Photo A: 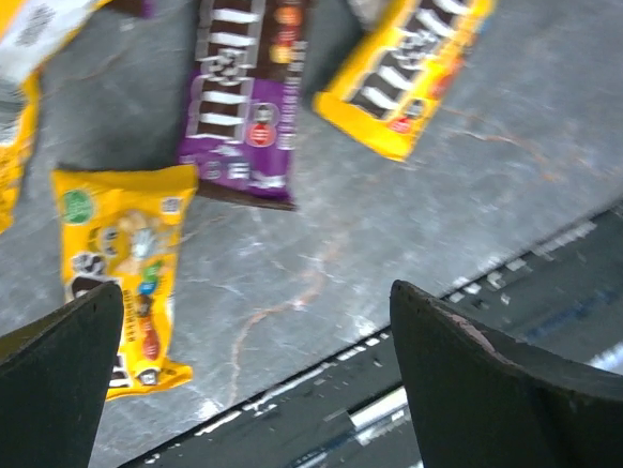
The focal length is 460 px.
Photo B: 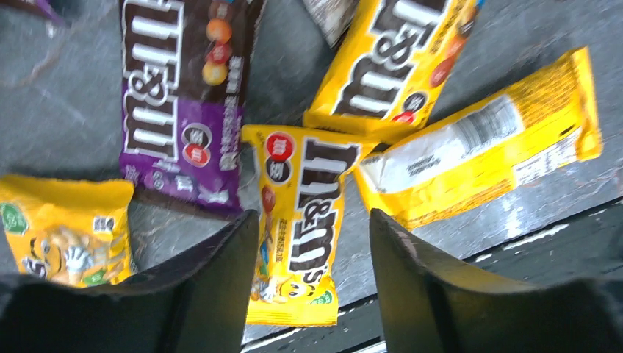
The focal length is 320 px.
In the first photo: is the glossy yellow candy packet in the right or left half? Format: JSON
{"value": "left"}
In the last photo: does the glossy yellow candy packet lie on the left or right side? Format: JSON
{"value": "right"}
